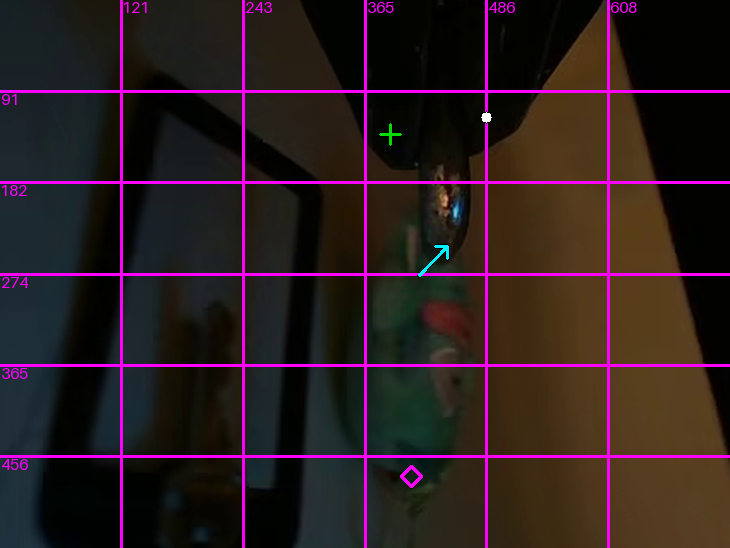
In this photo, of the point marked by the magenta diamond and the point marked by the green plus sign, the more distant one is the point marked by the magenta diamond.
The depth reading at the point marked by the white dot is 8.5 centimeters.
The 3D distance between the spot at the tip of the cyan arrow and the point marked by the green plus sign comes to 1.8 centimeters.
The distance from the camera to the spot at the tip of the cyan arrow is 9.7 centimeters.
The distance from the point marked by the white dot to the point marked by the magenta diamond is 17.4 centimeters.
